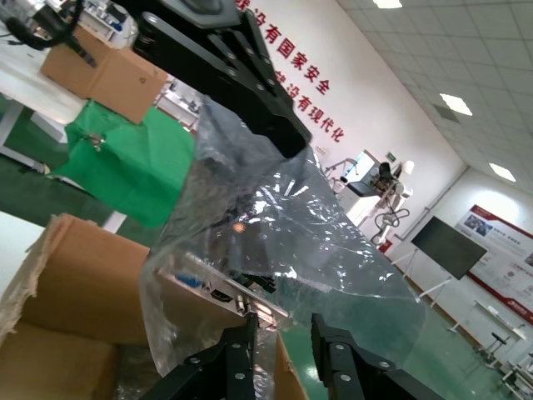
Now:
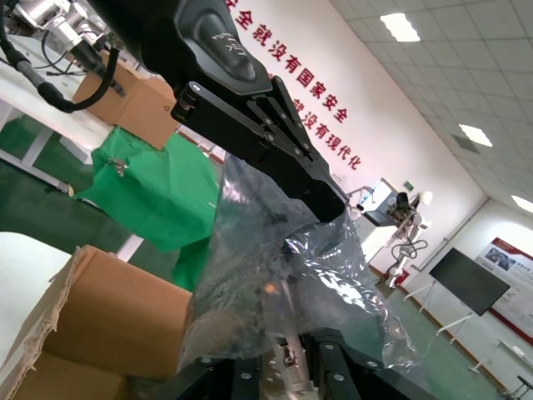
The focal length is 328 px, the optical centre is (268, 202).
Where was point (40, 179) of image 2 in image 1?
[12, 159]
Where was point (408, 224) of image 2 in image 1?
[390, 194]
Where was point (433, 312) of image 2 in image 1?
[415, 279]
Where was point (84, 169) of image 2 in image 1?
[59, 148]
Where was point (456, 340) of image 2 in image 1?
[436, 303]
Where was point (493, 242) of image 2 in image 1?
[471, 210]
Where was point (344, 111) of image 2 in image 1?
[326, 82]
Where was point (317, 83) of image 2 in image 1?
[298, 54]
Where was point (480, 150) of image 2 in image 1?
[461, 119]
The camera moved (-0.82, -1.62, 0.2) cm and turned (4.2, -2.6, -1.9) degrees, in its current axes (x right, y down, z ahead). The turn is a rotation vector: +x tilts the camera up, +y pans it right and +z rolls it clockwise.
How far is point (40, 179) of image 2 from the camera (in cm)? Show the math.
Same point in image 1: (12, 159)
Lens distortion: small
With the camera's turn undone = (12, 159) rotated by (-4.2, 2.6, 1.9) degrees = (38, 176)
Disparity in y = 176 - 179 = -3 px, too small to triangulate
Depth ≈ 200.2 cm
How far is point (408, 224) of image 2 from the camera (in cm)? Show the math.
Same point in image 1: (390, 194)
Lens distortion: small
With the camera's turn undone = (390, 194) rotated by (-4.2, 2.6, 1.9) degrees = (407, 223)
Disparity in x = 407 - 408 = -1 px, too small to triangulate
Depth ≈ 390.1 cm
